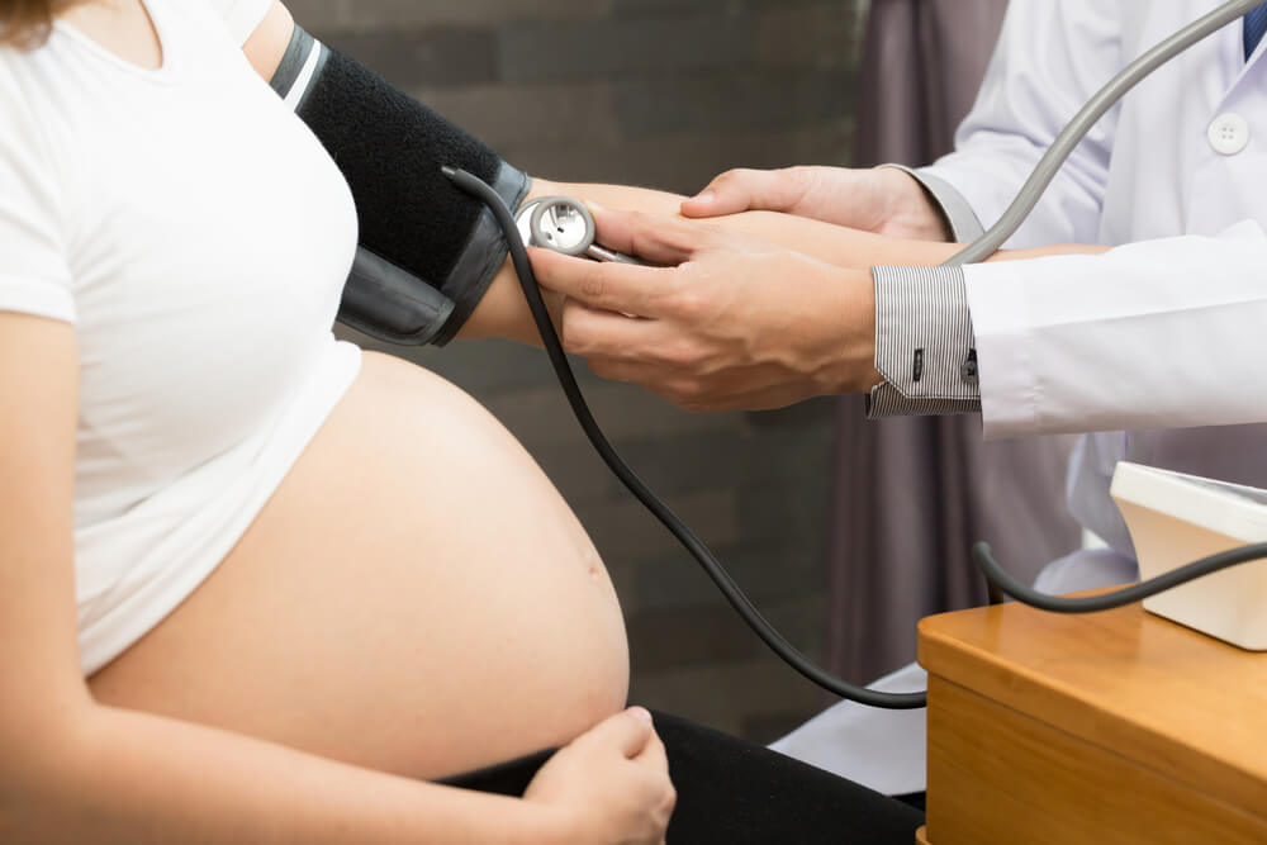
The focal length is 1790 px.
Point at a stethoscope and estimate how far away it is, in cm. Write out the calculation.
Position in the image: (564, 228)
Opposite edges: (520, 209), (641, 262)
Span in pixels = √((641 − 520)² + (262 − 209)²) = 132 px
True span ≈ 7.1 cm
Depth = focal length × true span / span in pixels = 1790 × 7.1 / 132 = 96.3 cm
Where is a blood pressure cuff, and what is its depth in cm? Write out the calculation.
Position in the image: (402, 196)
Opposite edges: (298, 27), (460, 326)
Span in pixels = √((460 − 298)² + (326 − 27)²) = 340 px
True span ≈ 18.2 cm
Depth = focal length × true span / span in pixels = 1790 × 18.2 / 340 = 95.8 cm
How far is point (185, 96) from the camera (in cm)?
77.4
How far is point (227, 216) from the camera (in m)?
0.756
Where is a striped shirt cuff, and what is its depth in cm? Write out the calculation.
Position in the image: (924, 343)
Opposite edges: (919, 267), (928, 413)
Span in pixels = √((928 − 919)² + (413 − 267)²) = 146 px
True span ≈ 7.7 cm
Depth = focal length × true span / span in pixels = 1790 × 7.7 / 146 = 94.4 cm
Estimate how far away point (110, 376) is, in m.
0.719
